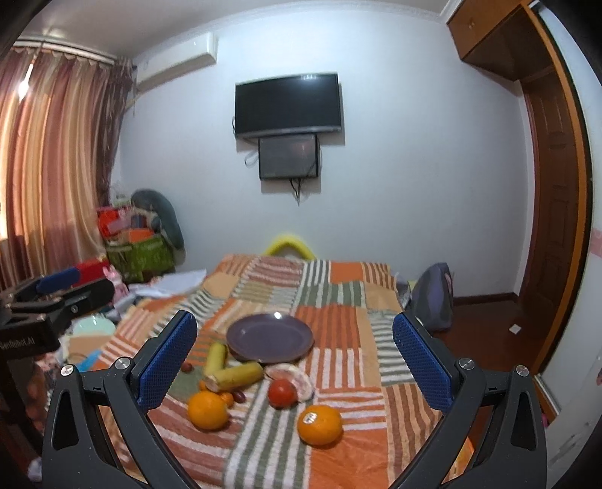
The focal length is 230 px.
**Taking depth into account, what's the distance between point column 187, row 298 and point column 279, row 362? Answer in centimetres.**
36.3 cm

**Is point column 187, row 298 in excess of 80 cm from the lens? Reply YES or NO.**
NO

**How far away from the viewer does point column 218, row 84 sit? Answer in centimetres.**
141.3 cm

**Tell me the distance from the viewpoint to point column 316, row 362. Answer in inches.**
16.7 in

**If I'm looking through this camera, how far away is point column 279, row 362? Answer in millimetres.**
411 mm

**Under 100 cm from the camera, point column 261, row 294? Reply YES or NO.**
YES

